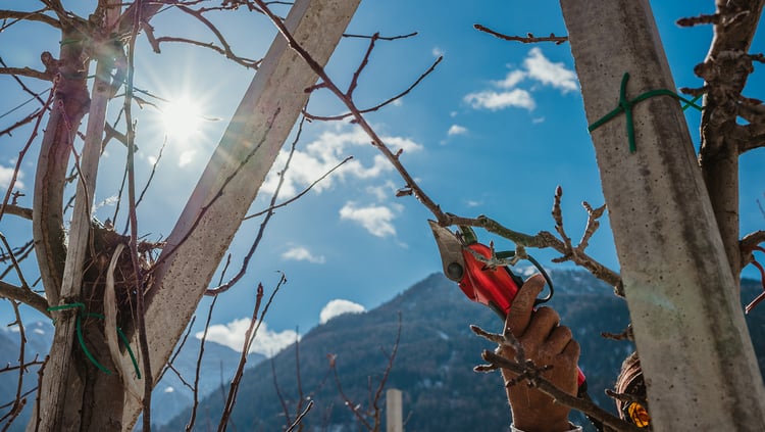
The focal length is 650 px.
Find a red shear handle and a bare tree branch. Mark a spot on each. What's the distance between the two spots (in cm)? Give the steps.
Red shear handle: pixel (492, 285), depth ~ 76.4 cm
Bare tree branch: pixel (523, 39), depth ~ 80.8 cm
Offset in the image plane ~ 30.3 cm
Depth offset = 80.8 - 76.4 = 4.4 cm
Distance = sqrt(offset in the image plane**2 + depth offset**2) = sqrt(30.3**2 + 4.4**2) = 30.6 cm
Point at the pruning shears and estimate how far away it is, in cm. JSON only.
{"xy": [481, 274], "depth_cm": 76.2}
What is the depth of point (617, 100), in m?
0.555
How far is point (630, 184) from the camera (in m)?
0.532
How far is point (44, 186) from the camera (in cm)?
93.4
